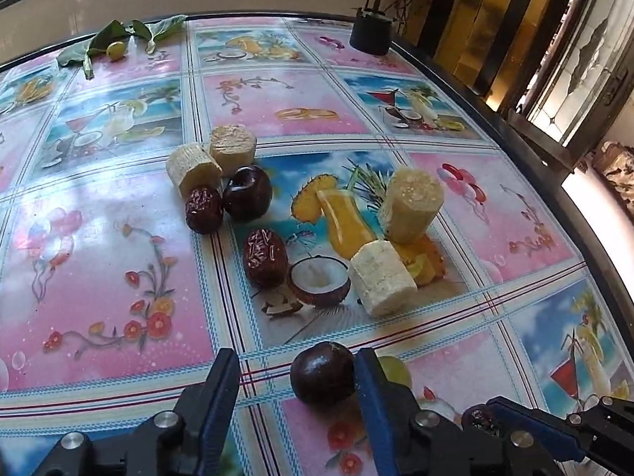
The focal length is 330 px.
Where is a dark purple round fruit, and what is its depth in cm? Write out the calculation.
Position in the image: (323, 373)
Edges: (294, 393), (354, 361)
Apparent size = √((354 − 294)² + (393 − 361)²) = 68 px
True size ≈ 2.6 cm
Depth = focal length × true size ÷ apparent size = 330 × 2.6 ÷ 68 = 12.6 cm
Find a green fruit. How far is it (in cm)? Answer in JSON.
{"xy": [116, 47], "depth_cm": 26.9}
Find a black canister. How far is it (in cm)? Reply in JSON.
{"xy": [371, 32], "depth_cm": 33.2}
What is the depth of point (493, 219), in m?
0.21
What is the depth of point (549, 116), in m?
1.41
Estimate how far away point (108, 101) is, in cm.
22.7
